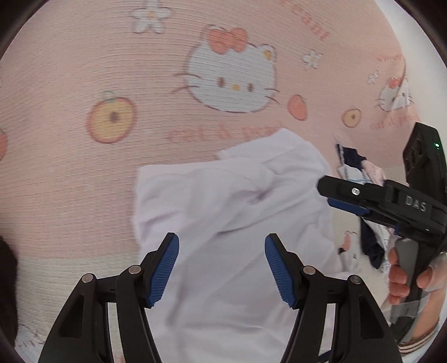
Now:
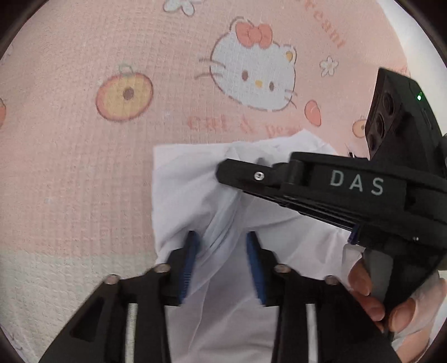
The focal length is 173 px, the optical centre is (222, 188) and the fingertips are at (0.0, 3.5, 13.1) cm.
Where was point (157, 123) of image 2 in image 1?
[141, 141]
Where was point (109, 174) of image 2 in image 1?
[107, 190]
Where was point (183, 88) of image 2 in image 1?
[162, 105]
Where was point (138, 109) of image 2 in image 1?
[124, 131]
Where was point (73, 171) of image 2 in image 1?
[77, 190]
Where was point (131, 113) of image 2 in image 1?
[119, 135]
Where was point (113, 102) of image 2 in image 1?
[102, 127]
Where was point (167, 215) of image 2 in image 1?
[153, 223]
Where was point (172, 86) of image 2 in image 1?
[151, 104]
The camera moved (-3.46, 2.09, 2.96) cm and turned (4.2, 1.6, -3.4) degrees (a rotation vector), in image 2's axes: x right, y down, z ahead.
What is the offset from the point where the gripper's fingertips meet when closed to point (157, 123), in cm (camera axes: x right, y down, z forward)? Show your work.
In image 1: (141, 141)
Lens distortion: large, but it has little effect on this depth
With the camera's turn undone = (141, 141) rotated by (-4.2, -1.6, 3.4) degrees = (139, 149)
Disparity in y = 149 − 123 = 26 px
Pixels from centre = 149 − 188 = -39 px
Depth = (focal length × move down − pixels from centre × move ahead) ÷ disparity = (173 × 2.09 − (-39) × 2.96) ÷ 26 = (361.57 − (-115.44)) ÷ 26 = 477.01 ÷ 26 = 18.3 cm
Right of the camera ≈ -7.6 cm
Down from the camera ≈ -7.6 cm
Offset = (right, down, depth) − fingertips = (-7.6, -7.6, 18.3) − (0.0, 3.5, 13.1) = (-7.6, -11.1, 5.2) cm
Would the fingertips close on that exact spot? no
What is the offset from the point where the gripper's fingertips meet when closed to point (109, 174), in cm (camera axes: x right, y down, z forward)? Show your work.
In image 1: (107, 190)
Lens distortion: too large to triangulate
Estimated depth ≈ 14.0 cm
Right of the camera ≈ -10.7 cm
Down from the camera ≈ -1.3 cm
Offset = (right, down, depth) − fingertips = (-10.7, -1.3, 14.0) − (0.0, 3.5, 13.1) = (-10.7, -4.8, 0.9) cm
Would the fingertips close on that exact spot? no
